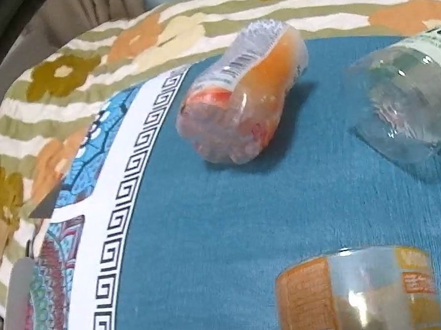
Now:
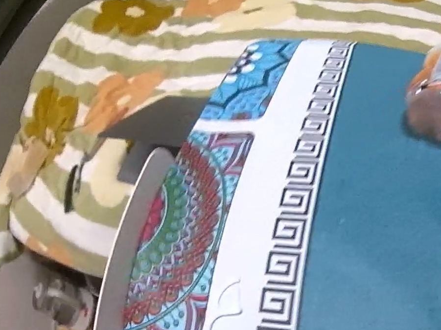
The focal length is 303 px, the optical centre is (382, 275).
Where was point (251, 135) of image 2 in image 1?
[83, 218]
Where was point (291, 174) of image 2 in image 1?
[103, 259]
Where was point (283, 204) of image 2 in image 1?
[97, 296]
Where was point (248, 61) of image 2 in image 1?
[98, 124]
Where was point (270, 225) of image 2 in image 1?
[91, 321]
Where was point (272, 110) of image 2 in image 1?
[100, 182]
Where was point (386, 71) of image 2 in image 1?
hidden
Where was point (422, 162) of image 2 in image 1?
[219, 202]
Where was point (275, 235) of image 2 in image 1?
out of view
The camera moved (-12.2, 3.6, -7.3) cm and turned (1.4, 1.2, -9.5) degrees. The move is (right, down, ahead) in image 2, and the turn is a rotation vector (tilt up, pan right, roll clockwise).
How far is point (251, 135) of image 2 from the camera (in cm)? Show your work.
In image 1: (83, 218)
Lens distortion: too large to triangulate
Estimated depth ≈ 21.7 cm
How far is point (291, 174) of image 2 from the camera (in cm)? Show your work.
In image 1: (103, 259)
Lens distortion: too large to triangulate
Estimated depth ≈ 21.0 cm
